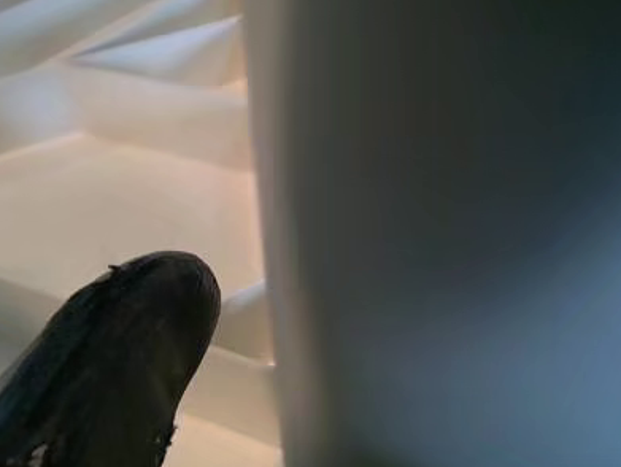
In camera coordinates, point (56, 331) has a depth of 3.0in.
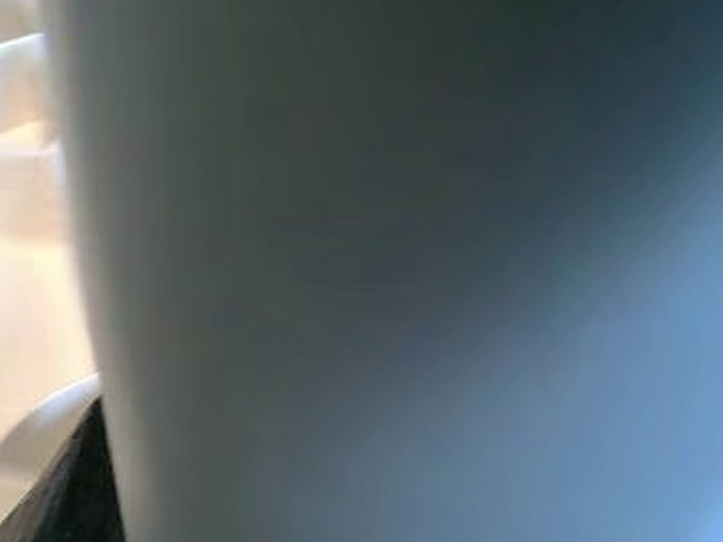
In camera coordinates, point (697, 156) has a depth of 2.0in.
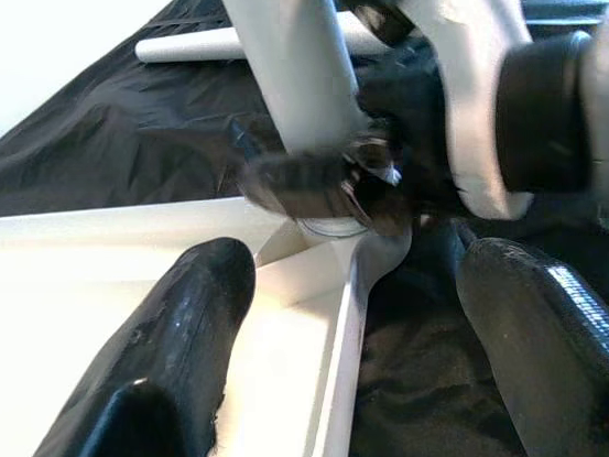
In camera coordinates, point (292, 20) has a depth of 5.8in.
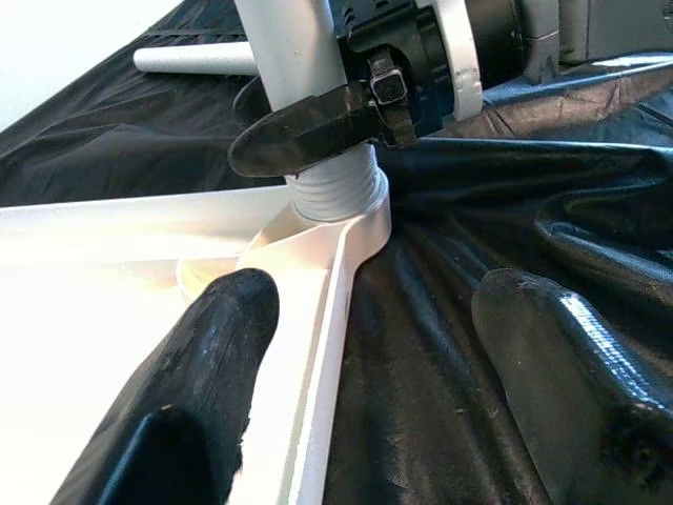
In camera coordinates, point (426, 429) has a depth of 6.3in.
